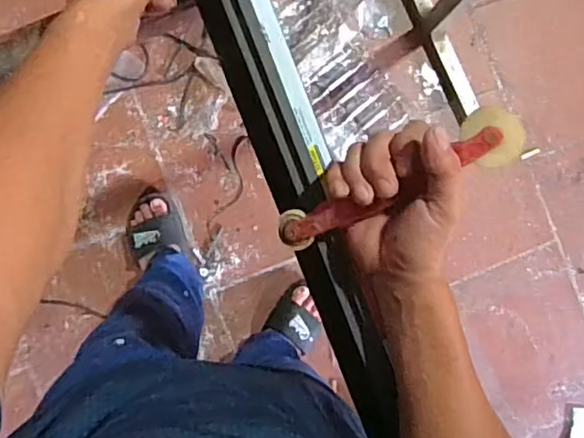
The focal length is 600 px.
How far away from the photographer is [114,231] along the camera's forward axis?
1.36 metres

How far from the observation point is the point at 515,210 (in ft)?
4.55

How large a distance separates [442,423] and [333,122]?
3.319ft

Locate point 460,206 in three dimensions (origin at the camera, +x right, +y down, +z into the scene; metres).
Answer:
(0.397, -0.033, 1.364)

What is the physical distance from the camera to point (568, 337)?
4.598ft

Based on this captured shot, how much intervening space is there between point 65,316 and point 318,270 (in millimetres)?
1009

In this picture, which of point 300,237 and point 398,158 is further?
point 300,237

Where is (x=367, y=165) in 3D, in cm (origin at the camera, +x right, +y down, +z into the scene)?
(5.7, -4.1, 43.5)

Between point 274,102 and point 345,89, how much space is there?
918 mm

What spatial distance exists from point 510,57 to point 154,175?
2.870 ft

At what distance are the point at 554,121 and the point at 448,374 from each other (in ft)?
3.70

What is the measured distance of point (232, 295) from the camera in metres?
1.37

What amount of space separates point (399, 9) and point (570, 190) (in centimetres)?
59.5

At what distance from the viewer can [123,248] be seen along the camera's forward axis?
4.505 feet

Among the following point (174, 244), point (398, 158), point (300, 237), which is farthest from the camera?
point (174, 244)

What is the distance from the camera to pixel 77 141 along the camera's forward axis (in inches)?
15.61

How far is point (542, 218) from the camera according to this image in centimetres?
138.6

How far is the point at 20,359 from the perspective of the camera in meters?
1.35

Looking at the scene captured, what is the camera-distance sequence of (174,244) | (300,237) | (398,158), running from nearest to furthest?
(398,158) → (300,237) → (174,244)

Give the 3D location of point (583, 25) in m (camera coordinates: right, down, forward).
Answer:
(0.718, -0.478, 1.369)

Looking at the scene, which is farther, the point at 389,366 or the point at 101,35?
the point at 389,366

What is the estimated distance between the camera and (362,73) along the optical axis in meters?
1.36

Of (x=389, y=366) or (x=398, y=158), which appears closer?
(x=398, y=158)
